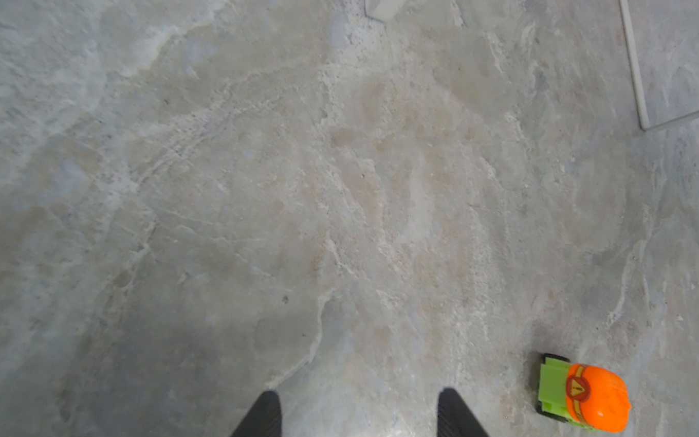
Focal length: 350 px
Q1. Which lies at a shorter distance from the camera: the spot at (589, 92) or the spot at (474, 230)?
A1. Pretty sure it's the spot at (474, 230).

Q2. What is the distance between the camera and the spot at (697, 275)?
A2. That's 12.1 in.

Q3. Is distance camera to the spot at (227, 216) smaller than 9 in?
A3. Yep.

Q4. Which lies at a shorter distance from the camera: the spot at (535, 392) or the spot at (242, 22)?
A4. Pretty sure it's the spot at (242, 22).

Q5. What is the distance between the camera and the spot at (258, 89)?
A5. About 5.6 in.

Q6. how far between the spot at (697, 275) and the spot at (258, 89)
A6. Roughly 15.9 in in a straight line.

